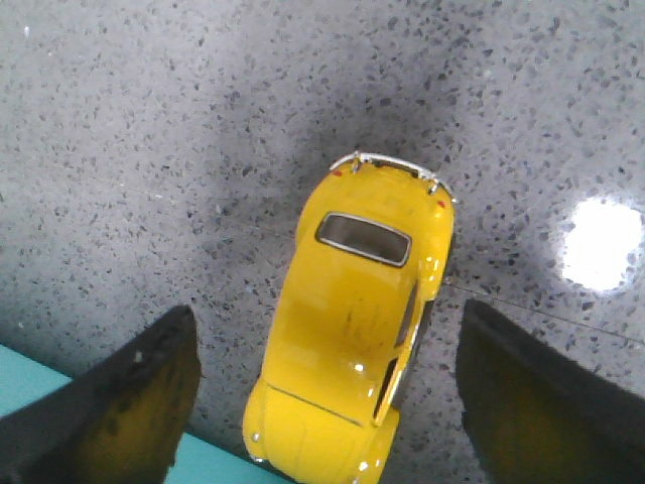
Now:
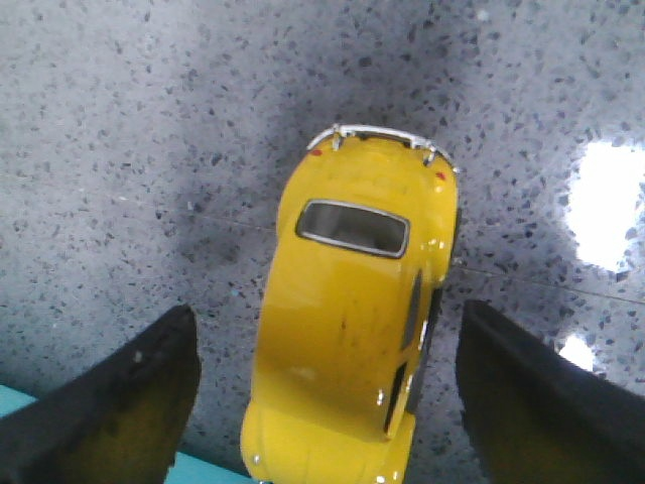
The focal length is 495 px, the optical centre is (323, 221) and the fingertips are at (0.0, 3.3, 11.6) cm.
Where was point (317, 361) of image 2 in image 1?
[322, 348]
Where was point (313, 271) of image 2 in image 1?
[326, 272]
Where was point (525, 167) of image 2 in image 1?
[513, 205]
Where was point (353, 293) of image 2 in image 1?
[359, 293]
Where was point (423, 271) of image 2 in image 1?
[419, 283]
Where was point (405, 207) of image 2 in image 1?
[409, 226]
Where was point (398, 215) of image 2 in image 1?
[403, 232]
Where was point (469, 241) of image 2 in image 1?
[460, 263]
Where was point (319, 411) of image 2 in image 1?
[319, 393]
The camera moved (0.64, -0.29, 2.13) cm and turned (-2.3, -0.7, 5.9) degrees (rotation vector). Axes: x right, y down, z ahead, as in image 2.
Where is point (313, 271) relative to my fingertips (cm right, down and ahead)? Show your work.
Same point in image 1: (326, 272)
Lens distortion: small
Without the rotation = (326, 272) rotated by (2.3, 0.7, -5.9) degrees = (336, 251)
Shift in x = 336 − 313 = 23 px
Pixels from centre = 336 − 323 = 13 px
Depth = (focal length × move right − pixels from centre × move ahead) / shift = (495 × 0.64 − 13 × 2.13) / 23 = (316.8 − 27.69) / 23 = 289.11 / 23 = 12.6 cm
Right of the camera = (x − centre x) × depth / focal length = (313 − 323) × 12.6 / 495 = -0.3 cm
Down from the camera = (y − centre y) × depth / focal length = (271 − 221) × 12.6 / 495 = 1.3 cm
From the fingertips = (right, down, depth) − fingertips = (-0.3, 1.3, 12.6) − (0.0, 3.3, 11.6) = (-0.3, -2.0, 1.0) cm
Would the fingertips close on that exact spot? no
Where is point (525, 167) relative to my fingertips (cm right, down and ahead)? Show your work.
Same point in image 1: (513, 205)
Lens distortion: small
Without the rotation = (513, 205) rotated by (2.3, 0.7, -5.9) degrees = (517, 165)
Shift in x = 517 − 525 = -8 px, too small to triangulate
Depth ≈ 12.9 cm
Right of the camera = (x − centre x) × depth / focal length = (525 − 323) × 12.9 / 495 = 5.3 cm
Down from the camera = (y − centre y) × depth / focal length = (167 − 221) × 12.9 / 495 = -1.4 cm
From the fingertips = (right, down, depth) − fingertips = (5.3, -1.4, 12.9) − (0.0, 3.3, 11.6) = (5.3, -4.7, 1.3) cm
Would the fingertips close on that exact spot? no
